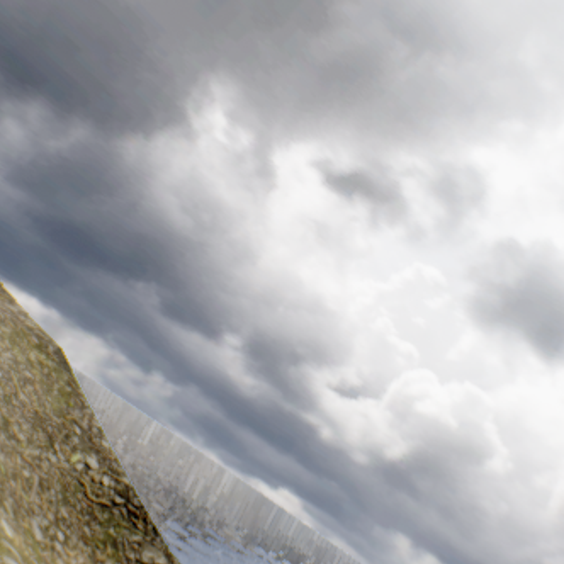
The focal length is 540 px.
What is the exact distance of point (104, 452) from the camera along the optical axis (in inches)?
1844

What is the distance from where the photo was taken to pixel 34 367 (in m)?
47.1

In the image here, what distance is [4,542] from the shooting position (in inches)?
973

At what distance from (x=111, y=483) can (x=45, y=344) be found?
14201 mm

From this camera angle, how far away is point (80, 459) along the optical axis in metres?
44.2

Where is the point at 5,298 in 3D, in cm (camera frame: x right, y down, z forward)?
(-2539, 44, 5653)

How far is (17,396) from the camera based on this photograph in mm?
41465

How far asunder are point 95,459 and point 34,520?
922 cm

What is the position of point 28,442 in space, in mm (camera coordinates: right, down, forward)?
(-15520, 9275, 39545)

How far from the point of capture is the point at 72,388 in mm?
50214

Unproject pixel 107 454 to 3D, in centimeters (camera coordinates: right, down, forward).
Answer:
(-1265, 1215, 4701)

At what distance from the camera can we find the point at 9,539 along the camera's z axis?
26162 mm

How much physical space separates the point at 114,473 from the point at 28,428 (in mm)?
8147

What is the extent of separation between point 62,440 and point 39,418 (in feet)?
7.91

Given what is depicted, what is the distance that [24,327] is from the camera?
51.9 meters

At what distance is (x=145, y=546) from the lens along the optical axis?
42301 mm
